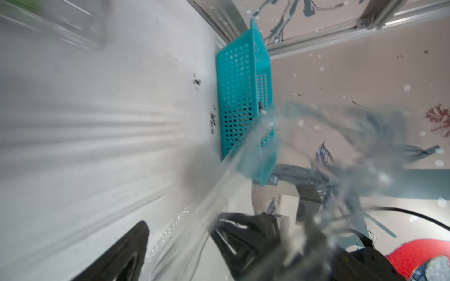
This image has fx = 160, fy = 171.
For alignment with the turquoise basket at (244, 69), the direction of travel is right.
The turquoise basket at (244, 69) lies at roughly 13.6 in from the camera.
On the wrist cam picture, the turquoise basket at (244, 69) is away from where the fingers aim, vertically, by 2.2 in up.
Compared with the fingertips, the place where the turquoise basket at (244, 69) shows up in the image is higher.
